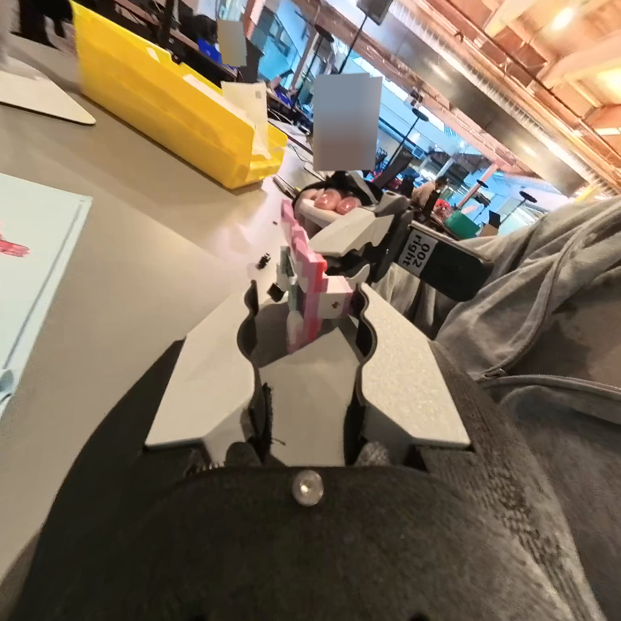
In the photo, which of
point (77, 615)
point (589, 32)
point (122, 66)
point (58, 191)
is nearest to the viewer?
point (77, 615)

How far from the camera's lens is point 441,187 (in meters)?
4.395

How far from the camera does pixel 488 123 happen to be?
16.307 feet

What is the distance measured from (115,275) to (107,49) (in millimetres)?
404

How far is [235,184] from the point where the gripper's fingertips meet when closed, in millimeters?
371

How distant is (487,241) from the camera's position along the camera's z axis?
35.1 cm

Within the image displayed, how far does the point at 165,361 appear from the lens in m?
0.083

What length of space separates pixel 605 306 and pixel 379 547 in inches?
10.98

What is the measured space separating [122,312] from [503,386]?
0.938ft

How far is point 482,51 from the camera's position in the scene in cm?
439.8

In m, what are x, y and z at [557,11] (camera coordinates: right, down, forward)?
(3.268, -3.958, 3.448)

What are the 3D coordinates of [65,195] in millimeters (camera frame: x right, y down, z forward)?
(-213, -99, 226)

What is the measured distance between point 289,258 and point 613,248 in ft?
0.903

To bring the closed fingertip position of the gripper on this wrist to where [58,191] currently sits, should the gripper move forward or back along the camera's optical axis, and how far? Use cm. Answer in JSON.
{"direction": "forward", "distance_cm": 7.4}

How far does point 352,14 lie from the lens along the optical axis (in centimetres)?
455.9

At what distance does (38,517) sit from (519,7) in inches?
229.12

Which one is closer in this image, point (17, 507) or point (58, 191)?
point (17, 507)

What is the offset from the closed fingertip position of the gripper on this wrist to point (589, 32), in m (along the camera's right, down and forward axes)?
(3.718, -3.690, 3.324)

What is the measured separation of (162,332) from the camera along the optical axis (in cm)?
18.2

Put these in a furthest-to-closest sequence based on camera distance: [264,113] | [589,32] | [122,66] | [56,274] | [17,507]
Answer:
[589,32] → [264,113] → [122,66] → [56,274] → [17,507]

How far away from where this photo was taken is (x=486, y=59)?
4.326m

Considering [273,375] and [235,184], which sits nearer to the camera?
[273,375]

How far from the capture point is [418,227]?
0.848ft

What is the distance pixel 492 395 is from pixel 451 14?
6.603 m

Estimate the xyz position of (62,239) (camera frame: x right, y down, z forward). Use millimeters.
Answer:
(-183, -52, 192)

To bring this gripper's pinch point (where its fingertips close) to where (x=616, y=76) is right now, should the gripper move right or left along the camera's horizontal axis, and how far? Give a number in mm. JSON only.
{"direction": "right", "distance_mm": 4321}
